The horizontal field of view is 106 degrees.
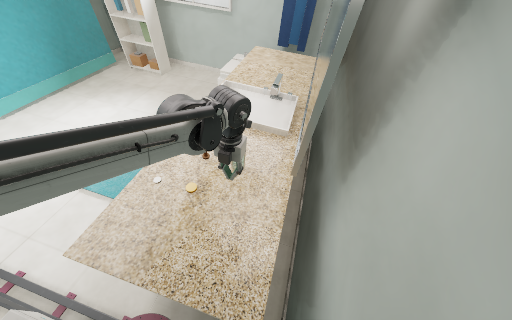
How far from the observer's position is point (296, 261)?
144.6 cm

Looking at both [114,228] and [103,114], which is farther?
[103,114]

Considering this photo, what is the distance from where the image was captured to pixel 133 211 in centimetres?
84.3

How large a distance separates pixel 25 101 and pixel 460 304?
13.875ft

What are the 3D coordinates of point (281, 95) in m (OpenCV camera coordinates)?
(0.204, -0.517, 1.551)

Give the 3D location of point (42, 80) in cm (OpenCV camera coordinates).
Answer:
(-300.1, -111.8, 272.1)

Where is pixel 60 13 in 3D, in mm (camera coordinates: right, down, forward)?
(-2744, -2056, 2716)

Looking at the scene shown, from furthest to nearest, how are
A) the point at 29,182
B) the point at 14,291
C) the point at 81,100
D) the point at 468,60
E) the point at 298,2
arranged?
the point at 81,100, the point at 298,2, the point at 14,291, the point at 468,60, the point at 29,182

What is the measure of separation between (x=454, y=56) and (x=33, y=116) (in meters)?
3.985

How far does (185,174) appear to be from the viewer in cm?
99.6

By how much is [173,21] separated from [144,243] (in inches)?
155.44

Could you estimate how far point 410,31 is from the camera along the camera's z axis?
650 mm

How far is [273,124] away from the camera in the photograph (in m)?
1.329

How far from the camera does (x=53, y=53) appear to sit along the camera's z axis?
275.8 centimetres

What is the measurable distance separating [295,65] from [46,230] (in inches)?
107.45

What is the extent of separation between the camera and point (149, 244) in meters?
0.759

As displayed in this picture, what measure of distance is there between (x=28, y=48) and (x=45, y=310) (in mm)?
3134

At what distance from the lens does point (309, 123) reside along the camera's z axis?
68.7 centimetres

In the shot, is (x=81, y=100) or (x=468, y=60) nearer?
(x=468, y=60)

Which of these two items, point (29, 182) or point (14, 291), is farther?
point (14, 291)

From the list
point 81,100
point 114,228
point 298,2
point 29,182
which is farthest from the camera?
point 81,100

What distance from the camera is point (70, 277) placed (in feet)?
4.661

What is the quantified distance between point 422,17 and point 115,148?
886 mm
